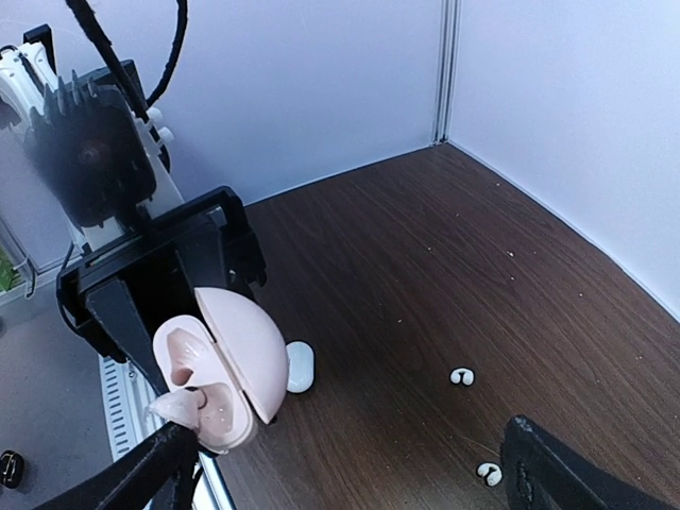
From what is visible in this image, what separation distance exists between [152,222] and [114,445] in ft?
1.224

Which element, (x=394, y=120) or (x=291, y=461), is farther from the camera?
(x=394, y=120)

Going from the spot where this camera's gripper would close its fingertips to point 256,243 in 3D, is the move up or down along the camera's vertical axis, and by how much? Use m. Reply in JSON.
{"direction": "up", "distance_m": 0.059}

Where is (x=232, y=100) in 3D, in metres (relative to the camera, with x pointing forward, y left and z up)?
(0.593, 0.205, 0.276)

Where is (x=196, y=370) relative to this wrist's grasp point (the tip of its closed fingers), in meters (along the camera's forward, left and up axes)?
(0.011, 0.049, 0.017)

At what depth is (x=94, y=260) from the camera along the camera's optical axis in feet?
0.451

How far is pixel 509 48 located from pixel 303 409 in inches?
29.09

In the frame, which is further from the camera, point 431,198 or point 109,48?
point 431,198

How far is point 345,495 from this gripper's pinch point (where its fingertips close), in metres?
0.298

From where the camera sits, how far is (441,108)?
2.752ft

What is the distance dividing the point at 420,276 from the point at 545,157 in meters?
0.383

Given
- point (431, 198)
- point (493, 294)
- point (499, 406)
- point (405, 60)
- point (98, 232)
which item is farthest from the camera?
point (405, 60)

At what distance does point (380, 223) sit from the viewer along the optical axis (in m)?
0.624

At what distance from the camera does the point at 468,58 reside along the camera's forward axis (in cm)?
70.7

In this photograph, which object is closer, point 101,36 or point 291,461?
point 101,36

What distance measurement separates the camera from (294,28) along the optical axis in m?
0.562

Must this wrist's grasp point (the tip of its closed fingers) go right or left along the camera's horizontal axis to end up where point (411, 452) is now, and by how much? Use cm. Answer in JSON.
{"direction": "right", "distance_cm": 7.1}

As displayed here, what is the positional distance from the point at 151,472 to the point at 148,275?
0.094 m

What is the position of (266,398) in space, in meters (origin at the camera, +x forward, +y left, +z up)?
(0.093, 0.022, -0.040)

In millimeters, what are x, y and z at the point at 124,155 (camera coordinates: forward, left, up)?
(100, 72, 32)

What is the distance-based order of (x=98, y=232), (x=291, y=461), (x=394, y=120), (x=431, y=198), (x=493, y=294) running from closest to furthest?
(x=98, y=232) → (x=291, y=461) → (x=493, y=294) → (x=431, y=198) → (x=394, y=120)

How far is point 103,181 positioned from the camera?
0.328 feet

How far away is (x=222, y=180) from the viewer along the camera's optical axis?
0.683m

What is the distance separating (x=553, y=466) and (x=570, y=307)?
506 mm

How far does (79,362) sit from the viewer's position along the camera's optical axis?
42.0 centimetres

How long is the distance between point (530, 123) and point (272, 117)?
0.518 meters

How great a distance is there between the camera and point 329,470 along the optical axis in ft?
1.107
